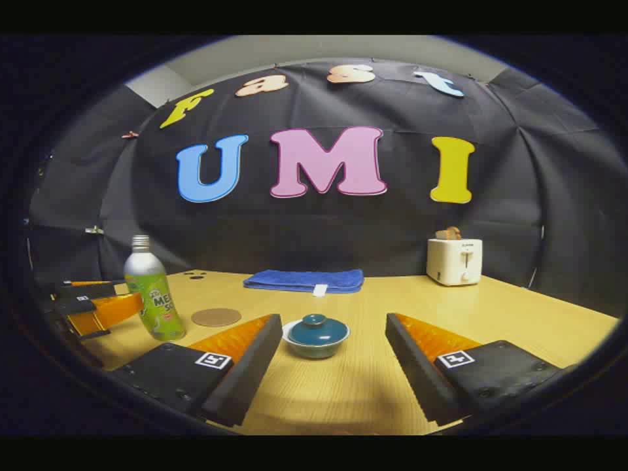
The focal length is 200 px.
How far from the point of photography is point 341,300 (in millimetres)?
424

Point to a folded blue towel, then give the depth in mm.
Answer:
(305, 280), 561 mm

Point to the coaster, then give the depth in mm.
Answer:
(216, 317), 294 mm

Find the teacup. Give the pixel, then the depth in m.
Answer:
(315, 337), 0.184 m

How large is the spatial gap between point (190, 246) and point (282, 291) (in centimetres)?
47.5

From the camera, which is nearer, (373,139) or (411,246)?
(373,139)

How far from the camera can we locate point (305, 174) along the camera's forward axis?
58.4 cm

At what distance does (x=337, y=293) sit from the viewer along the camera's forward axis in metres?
0.480

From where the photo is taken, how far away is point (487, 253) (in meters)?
0.497

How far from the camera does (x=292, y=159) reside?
573mm

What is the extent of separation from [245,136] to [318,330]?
0.681 metres

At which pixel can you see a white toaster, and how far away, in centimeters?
(454, 260), 42.8 centimeters

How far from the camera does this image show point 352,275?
0.603 meters

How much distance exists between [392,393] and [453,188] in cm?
66.7

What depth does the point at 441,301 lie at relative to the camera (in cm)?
33.7

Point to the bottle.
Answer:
(153,291)

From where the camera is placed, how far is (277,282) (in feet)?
1.756

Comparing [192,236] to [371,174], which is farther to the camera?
[192,236]

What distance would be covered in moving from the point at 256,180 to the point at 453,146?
683 millimetres

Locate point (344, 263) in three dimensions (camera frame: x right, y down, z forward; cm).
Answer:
(10.0, 10.3, 64.5)

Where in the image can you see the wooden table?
(502,314)

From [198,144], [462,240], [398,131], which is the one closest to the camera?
[462,240]

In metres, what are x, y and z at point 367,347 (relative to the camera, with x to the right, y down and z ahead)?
(0.067, 0.163, 0.210)
